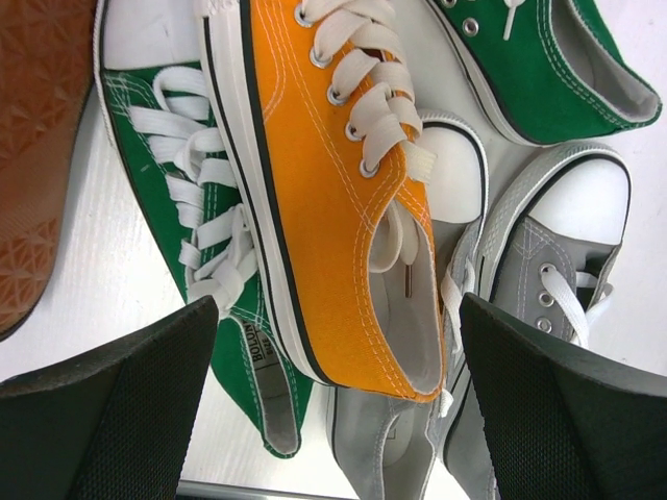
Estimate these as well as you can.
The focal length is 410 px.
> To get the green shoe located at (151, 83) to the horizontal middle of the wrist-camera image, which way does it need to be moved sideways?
right
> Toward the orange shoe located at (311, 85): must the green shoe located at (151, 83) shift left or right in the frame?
right
